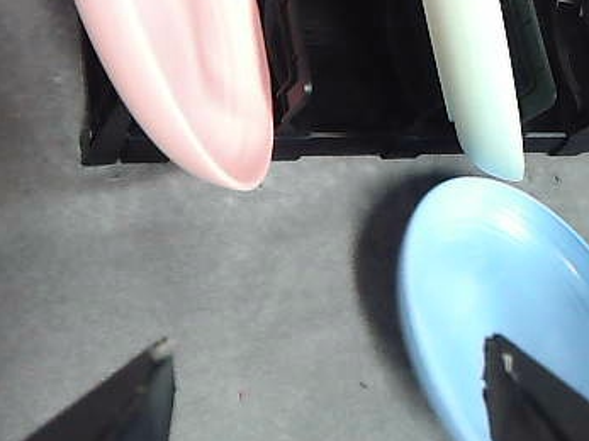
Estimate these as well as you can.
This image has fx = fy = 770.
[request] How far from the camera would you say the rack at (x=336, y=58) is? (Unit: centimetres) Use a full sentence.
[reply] The photo places the rack at (x=336, y=58) at a depth of 45.1 centimeters.
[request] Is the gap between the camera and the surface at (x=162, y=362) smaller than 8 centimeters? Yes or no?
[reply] No
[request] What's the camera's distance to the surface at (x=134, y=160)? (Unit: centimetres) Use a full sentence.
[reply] The surface at (x=134, y=160) lies at roughly 39.0 centimeters from the camera.
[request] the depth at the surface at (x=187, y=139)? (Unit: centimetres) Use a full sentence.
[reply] The surface at (x=187, y=139) has a depth from the camera of 27.7 centimeters.
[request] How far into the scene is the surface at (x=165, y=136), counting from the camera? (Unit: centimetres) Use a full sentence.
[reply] Measured from the camera, the surface at (x=165, y=136) is 27.5 centimeters away.
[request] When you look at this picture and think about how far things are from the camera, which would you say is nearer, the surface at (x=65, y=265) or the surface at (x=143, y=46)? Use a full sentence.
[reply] Checking the surface at (x=65, y=265) against the surface at (x=143, y=46), the one with less depth is the surface at (x=143, y=46).
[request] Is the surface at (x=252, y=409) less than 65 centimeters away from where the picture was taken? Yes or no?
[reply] Yes
